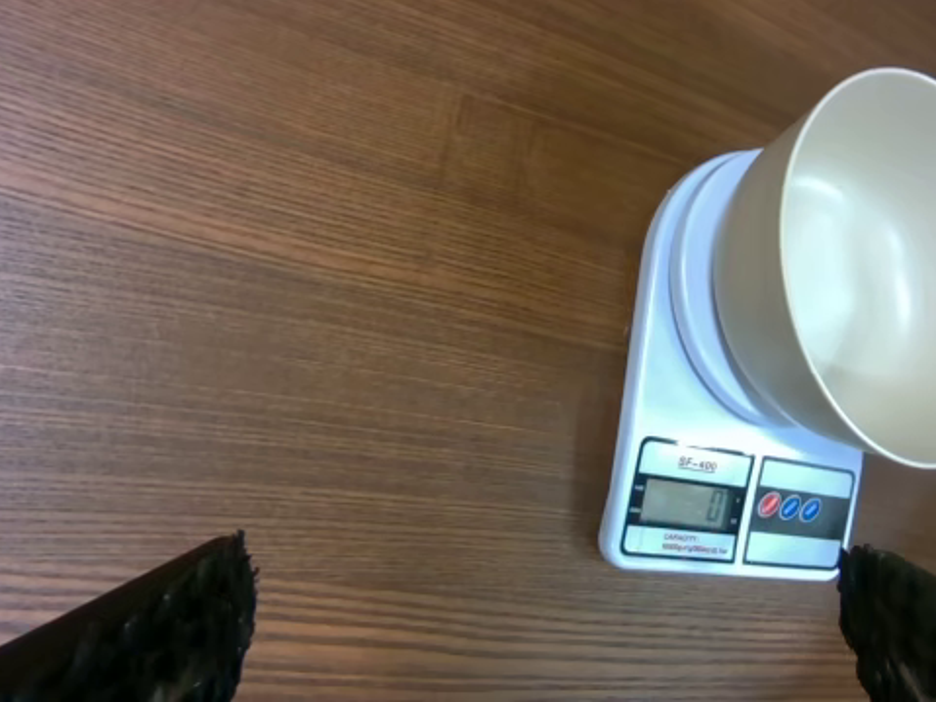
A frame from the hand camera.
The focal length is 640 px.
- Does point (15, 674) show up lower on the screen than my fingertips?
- Yes.
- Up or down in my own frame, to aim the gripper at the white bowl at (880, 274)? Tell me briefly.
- It's down in the gripper's frame.
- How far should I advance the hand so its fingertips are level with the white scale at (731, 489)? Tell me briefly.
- About 18.0 cm, forward only.
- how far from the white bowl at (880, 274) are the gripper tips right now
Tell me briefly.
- The gap is 30.3 cm.
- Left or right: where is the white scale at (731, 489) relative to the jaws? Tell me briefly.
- From what I can see, right.
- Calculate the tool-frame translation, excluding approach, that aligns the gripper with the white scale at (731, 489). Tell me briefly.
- Shift 8.4 cm right and 12.6 cm down.
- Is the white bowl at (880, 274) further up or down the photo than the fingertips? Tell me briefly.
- In the photo, the white bowl at (880, 274) appears further up.
